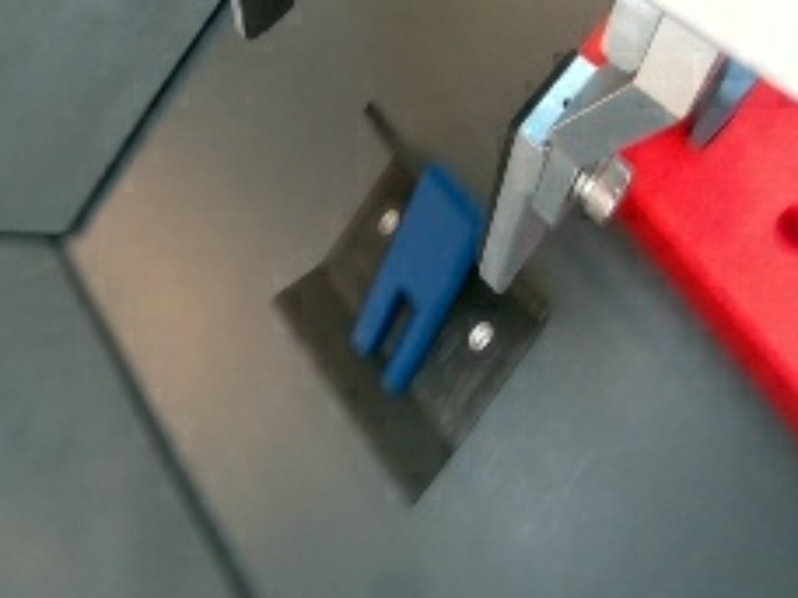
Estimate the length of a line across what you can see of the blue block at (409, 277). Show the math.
Actual size ≈ 4.2 cm
Opposite edges: (381, 264), (452, 296)
Size in the image = √((452 - 381)² + (296 - 264)²) = 78 px
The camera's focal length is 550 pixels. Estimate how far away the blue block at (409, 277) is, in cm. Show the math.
Depth = focal length · actual size / size in the image = 550 · 4.2 / 78 = 29.6 cm
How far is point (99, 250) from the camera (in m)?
0.425
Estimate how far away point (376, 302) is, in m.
0.311
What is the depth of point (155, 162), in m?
0.420
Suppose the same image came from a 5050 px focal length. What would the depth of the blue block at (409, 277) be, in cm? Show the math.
Depth = focal length · actual size / size in the image = 5050 · 4.2 / 78 = 271.9 cm
